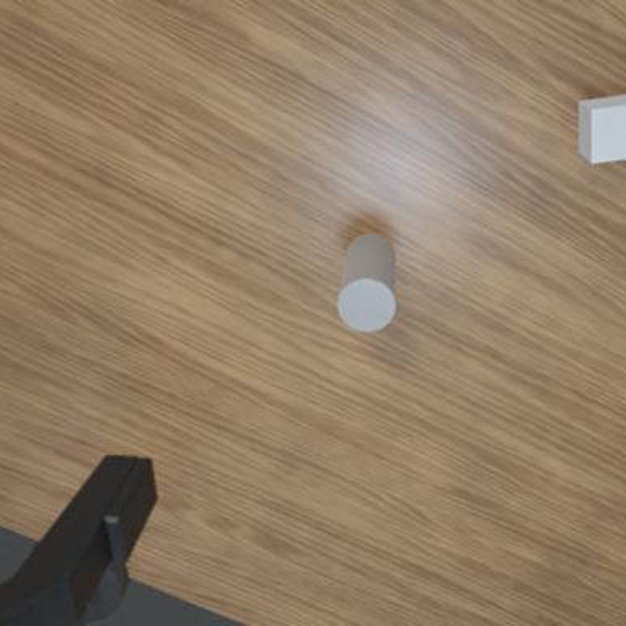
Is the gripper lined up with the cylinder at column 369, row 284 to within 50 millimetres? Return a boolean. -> false
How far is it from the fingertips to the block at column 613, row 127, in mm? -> 321
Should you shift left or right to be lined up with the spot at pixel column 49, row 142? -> left
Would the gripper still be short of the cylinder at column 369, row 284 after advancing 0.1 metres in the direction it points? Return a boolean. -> true
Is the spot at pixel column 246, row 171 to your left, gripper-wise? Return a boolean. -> true
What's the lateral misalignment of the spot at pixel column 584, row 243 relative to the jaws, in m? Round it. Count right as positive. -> +0.12
